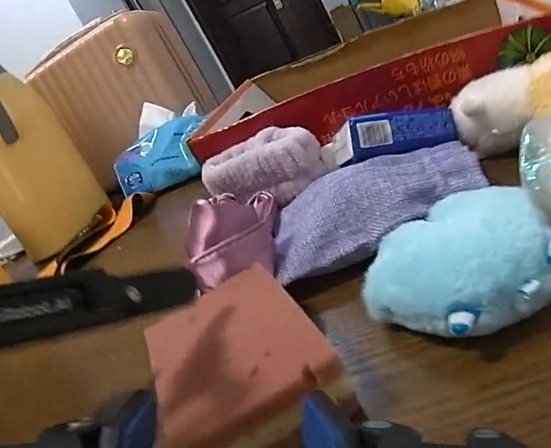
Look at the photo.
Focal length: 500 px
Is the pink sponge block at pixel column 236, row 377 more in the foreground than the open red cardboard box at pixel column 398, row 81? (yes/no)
Yes.
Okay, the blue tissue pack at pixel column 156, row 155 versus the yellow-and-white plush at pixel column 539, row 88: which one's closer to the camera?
The yellow-and-white plush.
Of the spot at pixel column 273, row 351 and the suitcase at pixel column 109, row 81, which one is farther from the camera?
The suitcase at pixel column 109, row 81.
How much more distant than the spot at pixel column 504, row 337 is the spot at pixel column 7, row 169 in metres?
Approx. 0.385 metres.
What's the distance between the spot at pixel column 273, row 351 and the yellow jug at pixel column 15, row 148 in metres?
Approx. 0.516 metres.
